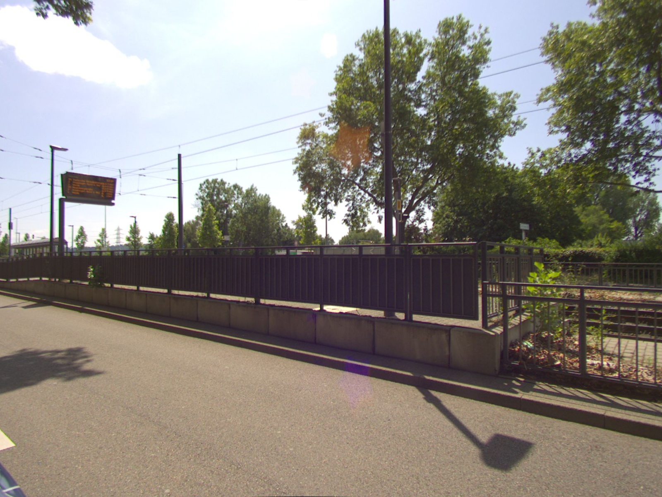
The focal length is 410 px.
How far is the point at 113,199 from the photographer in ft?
47.5

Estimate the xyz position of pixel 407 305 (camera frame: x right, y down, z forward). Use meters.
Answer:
(0.95, 0.69, 5.23)

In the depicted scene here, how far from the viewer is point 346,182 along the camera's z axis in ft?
111

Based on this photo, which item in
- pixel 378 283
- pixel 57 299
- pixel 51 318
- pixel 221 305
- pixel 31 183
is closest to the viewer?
pixel 378 283

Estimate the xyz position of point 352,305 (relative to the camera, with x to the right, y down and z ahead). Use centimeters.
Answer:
(30, 76, 575)

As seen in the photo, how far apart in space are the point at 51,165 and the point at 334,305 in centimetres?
1326

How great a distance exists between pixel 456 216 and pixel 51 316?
55651 mm

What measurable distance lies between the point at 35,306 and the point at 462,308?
12115 mm

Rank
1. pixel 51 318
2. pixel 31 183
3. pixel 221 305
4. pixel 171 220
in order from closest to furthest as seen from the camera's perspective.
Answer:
1. pixel 221 305
2. pixel 51 318
3. pixel 31 183
4. pixel 171 220

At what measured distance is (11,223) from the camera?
16715 millimetres

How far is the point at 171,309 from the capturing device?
27.3ft

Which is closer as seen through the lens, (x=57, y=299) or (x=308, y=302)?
(x=308, y=302)

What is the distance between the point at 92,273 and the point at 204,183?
68.6 metres

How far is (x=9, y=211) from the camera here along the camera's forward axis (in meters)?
16.6

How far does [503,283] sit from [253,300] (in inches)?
175

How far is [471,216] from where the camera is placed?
58279 mm

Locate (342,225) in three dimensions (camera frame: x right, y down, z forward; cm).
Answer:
(102, -195, 3651)

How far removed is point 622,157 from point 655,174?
3.12m

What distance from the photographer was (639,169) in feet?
86.1

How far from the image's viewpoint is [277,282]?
666 cm

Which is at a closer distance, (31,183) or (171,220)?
(31,183)

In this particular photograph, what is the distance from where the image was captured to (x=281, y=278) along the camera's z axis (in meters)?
6.60

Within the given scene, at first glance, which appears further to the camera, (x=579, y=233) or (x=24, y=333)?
(x=579, y=233)
